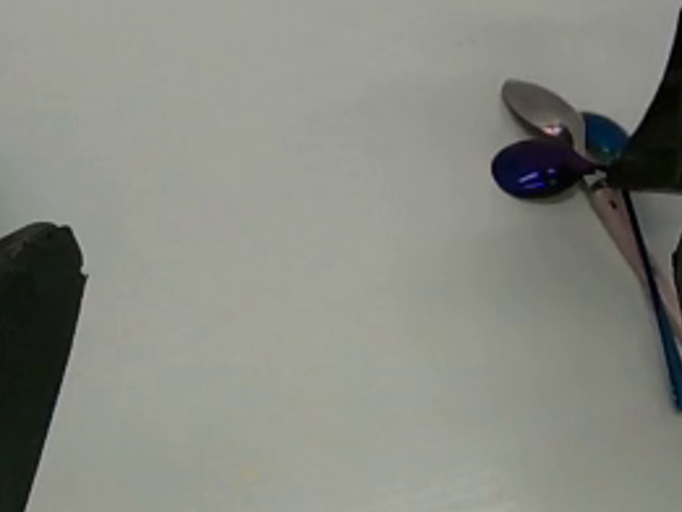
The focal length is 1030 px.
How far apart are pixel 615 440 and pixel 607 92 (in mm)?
250

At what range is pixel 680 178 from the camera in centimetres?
52.1

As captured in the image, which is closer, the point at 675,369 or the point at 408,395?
the point at 408,395

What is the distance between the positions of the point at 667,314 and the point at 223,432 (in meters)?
0.254

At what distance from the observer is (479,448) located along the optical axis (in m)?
0.485

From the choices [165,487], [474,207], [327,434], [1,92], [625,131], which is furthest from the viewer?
[625,131]

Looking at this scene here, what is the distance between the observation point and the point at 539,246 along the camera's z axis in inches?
22.16

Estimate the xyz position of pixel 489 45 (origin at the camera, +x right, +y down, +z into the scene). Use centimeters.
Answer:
(9.6, -13.5, 64.4)

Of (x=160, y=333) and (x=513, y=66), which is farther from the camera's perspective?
(x=513, y=66)

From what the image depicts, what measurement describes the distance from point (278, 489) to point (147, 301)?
0.102 metres

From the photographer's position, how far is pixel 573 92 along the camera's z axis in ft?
2.111

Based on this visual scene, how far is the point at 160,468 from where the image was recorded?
43.5cm

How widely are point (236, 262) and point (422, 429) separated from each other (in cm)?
11.7

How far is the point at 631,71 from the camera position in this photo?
0.675 metres

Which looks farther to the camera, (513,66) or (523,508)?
(513,66)

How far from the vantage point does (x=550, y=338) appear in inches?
20.92

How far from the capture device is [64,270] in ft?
0.492

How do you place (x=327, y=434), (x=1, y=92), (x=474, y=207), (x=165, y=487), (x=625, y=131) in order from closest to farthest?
1. (x=165, y=487)
2. (x=327, y=434)
3. (x=1, y=92)
4. (x=474, y=207)
5. (x=625, y=131)

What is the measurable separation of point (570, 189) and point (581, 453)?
0.166m

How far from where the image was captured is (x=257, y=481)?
444 millimetres

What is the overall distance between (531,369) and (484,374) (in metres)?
0.028

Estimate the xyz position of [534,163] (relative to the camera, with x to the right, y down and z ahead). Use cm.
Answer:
(11.2, -5.4, 58.2)

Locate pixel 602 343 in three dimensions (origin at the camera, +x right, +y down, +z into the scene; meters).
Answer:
(0.138, 0.046, 0.539)
